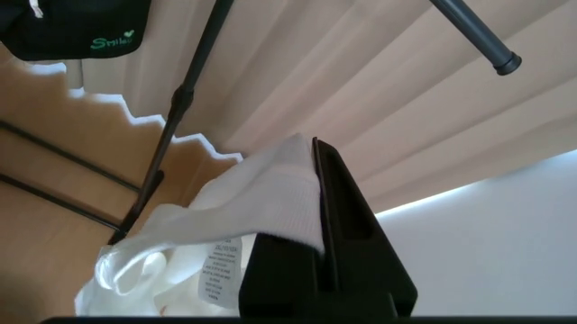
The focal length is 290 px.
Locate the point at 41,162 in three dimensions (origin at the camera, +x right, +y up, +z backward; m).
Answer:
(-0.854, 0.002, -1.029)

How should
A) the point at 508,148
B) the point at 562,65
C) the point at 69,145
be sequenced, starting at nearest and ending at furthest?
the point at 562,65, the point at 508,148, the point at 69,145

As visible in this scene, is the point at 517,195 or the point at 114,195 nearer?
the point at 517,195

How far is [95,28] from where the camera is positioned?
58.6 cm

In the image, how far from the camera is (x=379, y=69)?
2.662 feet

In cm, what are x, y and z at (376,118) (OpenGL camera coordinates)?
(29.8, 14.5, -95.2)

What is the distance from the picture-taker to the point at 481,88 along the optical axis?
0.759 meters

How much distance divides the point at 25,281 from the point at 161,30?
86.6 centimetres

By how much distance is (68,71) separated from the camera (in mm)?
1048

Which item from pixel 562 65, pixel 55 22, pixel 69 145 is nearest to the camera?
pixel 55 22

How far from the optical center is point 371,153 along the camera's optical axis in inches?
42.80

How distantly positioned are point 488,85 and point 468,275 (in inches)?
22.11

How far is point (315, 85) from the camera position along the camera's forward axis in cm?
92.8

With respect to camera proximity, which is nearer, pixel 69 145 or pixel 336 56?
pixel 336 56

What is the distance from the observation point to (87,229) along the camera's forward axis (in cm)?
101.7

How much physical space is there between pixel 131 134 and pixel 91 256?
0.495m

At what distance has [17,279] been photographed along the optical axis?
880 millimetres

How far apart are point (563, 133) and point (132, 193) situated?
139.5 cm

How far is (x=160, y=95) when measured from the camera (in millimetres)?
1180

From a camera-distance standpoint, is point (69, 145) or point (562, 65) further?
point (69, 145)

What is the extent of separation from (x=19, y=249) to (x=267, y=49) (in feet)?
3.244

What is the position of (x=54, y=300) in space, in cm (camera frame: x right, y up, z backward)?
(-70.8, -42.4, -90.0)

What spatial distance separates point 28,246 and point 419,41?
1286 millimetres
